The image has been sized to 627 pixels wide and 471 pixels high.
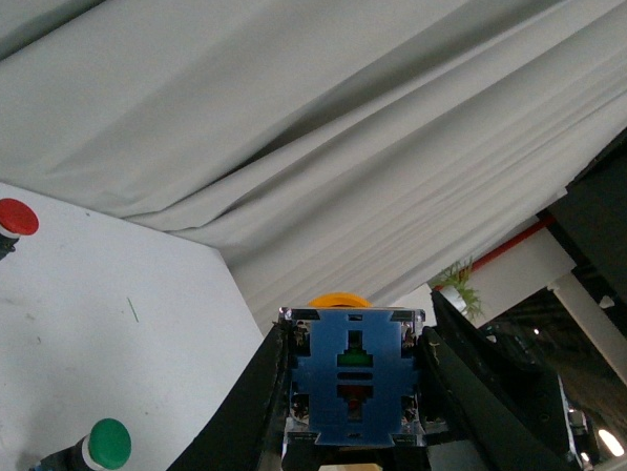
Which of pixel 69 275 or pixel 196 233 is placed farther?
pixel 196 233

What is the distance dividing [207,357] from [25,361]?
30.2 cm

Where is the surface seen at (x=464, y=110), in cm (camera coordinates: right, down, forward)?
(31.7, -26.1, 88.0)

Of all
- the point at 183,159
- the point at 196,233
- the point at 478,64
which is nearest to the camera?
the point at 183,159

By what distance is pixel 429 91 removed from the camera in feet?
2.351

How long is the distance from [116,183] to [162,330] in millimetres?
213

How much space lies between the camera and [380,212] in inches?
40.01

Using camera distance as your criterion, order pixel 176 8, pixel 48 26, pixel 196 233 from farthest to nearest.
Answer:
1. pixel 196 233
2. pixel 176 8
3. pixel 48 26

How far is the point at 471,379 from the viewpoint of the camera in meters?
0.080

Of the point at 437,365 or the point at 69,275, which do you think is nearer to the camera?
the point at 437,365

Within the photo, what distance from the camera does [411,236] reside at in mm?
1320

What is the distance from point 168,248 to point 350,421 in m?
0.701

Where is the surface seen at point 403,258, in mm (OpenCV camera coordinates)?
(322, 81, 1500)

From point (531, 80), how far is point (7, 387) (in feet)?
3.226

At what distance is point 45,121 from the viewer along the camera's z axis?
411 mm

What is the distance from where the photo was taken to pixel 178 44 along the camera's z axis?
40.5 centimetres

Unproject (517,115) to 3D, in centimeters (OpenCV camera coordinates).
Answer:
(43.4, -25.6, 89.3)

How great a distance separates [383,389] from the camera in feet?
0.304

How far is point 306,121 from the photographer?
658 millimetres

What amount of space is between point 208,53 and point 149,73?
6.4 centimetres

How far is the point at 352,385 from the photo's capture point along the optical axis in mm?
93

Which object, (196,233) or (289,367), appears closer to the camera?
(289,367)

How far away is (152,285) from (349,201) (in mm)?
482
